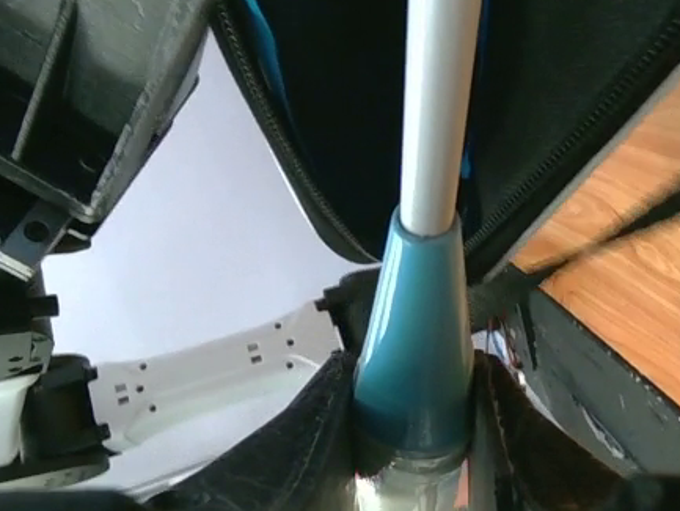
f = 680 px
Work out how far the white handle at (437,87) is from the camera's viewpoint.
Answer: About 2.9 inches.
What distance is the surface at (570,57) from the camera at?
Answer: About 4.8 inches.
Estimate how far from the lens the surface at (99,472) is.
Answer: About 20.9 inches.
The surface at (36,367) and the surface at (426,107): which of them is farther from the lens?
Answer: The surface at (36,367).
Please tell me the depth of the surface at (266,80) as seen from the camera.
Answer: About 5.6 inches.
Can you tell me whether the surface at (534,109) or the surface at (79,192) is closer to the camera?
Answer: The surface at (534,109).
